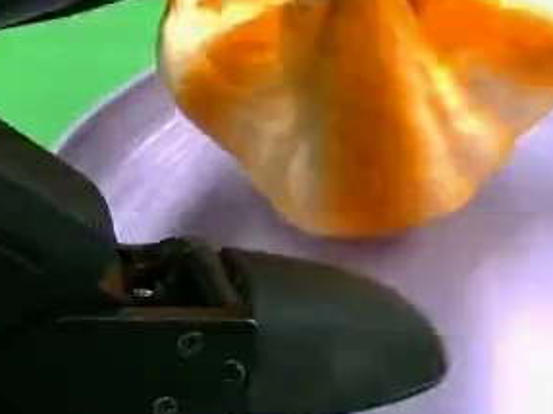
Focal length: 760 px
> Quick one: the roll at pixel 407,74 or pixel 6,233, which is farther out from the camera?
the roll at pixel 407,74
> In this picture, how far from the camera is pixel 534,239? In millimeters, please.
about 184 mm
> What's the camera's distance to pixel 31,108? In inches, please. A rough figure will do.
about 11 in
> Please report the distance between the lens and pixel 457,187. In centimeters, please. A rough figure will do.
about 16 cm
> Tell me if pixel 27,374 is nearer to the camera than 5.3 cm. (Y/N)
N
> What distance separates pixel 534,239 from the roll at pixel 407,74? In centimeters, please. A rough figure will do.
about 6 cm
